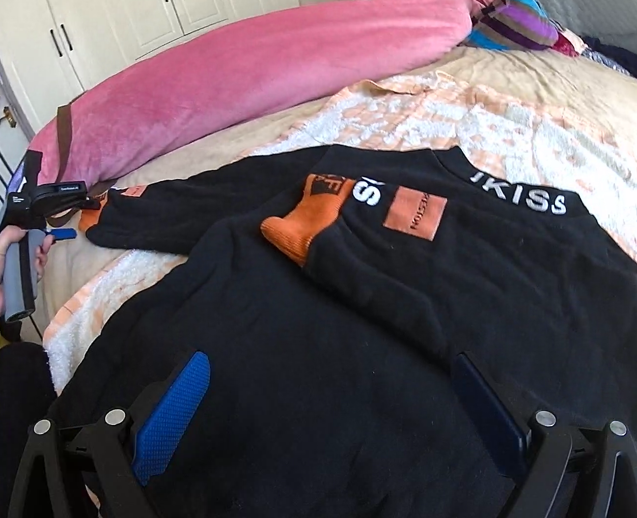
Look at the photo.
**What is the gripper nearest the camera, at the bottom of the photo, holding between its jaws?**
It doesn't seem to be holding anything; its jaws are open above the black sweatshirt.

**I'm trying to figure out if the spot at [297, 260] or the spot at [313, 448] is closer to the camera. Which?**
The spot at [313, 448]

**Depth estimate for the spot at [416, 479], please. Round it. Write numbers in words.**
Twelve centimetres

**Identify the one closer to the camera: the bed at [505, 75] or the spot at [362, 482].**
The spot at [362, 482]

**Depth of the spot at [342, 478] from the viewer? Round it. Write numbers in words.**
Twelve centimetres

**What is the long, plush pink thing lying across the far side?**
A long body pillow or bolster

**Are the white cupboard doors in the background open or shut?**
Shut

